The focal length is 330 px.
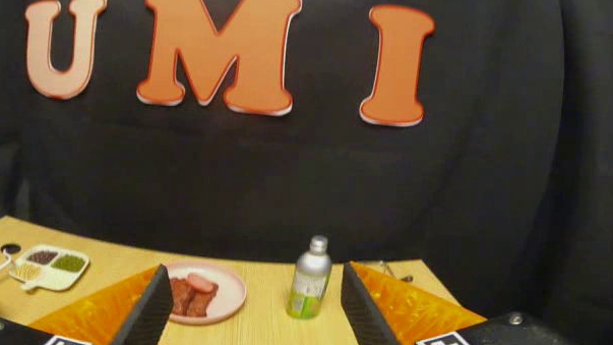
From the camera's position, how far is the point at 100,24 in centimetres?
62.8

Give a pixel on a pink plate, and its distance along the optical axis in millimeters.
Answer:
(230,292), 561 millimeters

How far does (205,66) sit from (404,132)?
47.0 centimetres

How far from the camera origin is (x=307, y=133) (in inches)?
28.18

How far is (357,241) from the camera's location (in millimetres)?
801

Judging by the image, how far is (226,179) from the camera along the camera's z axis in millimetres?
747

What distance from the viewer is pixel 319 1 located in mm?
626

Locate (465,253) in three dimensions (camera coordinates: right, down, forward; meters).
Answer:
(0.444, 0.268, 0.833)

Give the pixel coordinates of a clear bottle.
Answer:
[309, 278]

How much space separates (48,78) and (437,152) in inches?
40.51

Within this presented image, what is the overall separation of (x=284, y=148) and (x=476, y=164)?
47.8cm

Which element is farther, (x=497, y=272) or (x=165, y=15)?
(x=497, y=272)

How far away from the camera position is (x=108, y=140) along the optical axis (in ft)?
2.367

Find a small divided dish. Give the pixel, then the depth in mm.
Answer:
(52, 267), 490 mm

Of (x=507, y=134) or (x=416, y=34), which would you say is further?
(x=507, y=134)

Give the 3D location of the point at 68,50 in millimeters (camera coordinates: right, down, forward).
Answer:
(-613, -350, 648)

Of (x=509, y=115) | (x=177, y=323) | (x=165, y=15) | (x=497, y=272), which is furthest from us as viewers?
(x=497, y=272)

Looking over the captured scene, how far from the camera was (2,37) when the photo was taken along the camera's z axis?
62.7cm

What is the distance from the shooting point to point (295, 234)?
31.06 inches

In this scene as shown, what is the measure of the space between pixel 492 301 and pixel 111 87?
133.0cm
